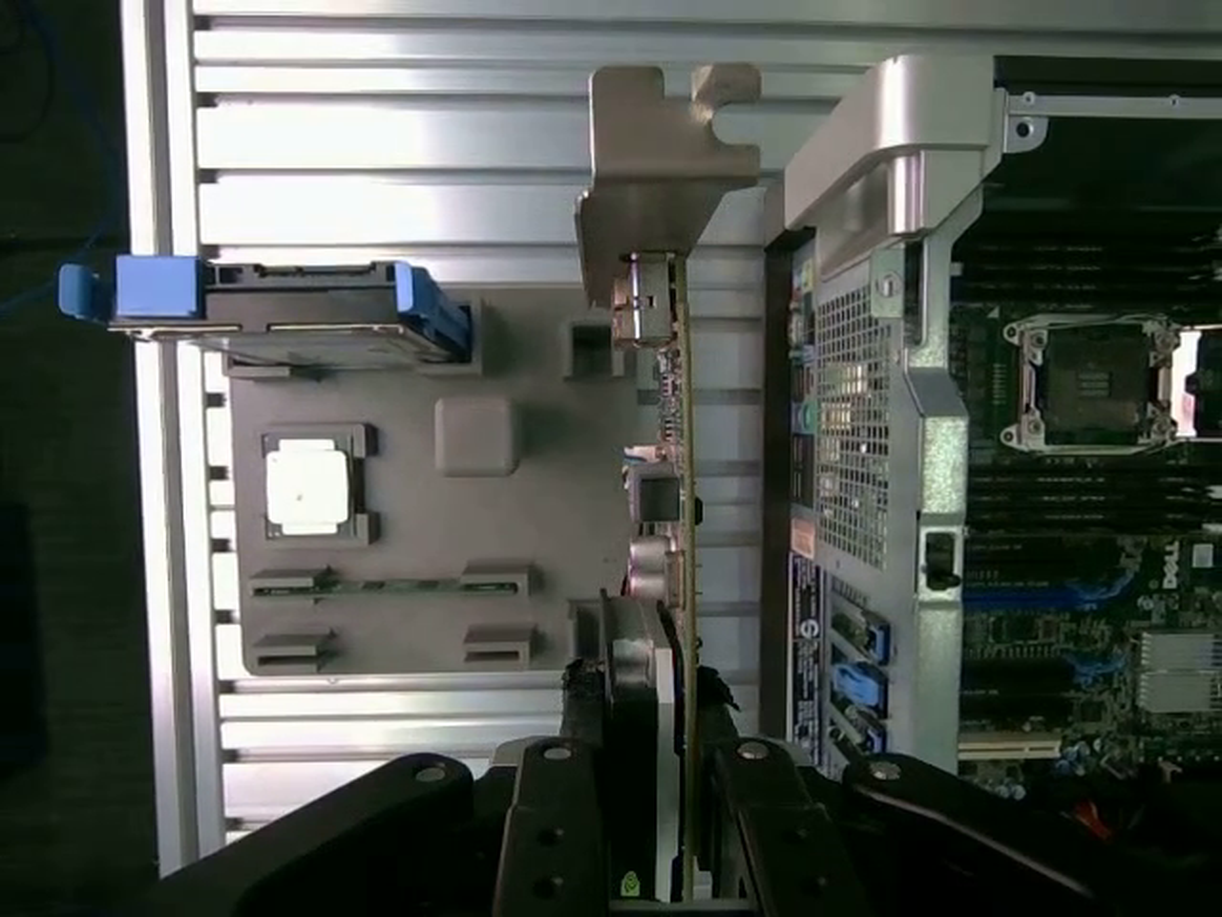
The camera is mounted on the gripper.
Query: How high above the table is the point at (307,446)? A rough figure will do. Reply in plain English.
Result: It's 2 cm up.
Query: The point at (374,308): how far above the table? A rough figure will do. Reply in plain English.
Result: Its height is 15 cm.
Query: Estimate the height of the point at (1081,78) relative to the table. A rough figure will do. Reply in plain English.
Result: It's 15 cm up.
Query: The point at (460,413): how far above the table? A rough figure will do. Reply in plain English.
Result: Its height is 14 cm.
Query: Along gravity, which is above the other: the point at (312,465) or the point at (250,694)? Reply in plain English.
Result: The point at (312,465) is higher.
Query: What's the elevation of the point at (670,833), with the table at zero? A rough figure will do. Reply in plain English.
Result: It's 28 cm up.
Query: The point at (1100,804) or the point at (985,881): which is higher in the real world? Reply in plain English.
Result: It's the point at (985,881).
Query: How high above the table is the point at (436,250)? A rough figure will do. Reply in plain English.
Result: Its height is 0 cm.
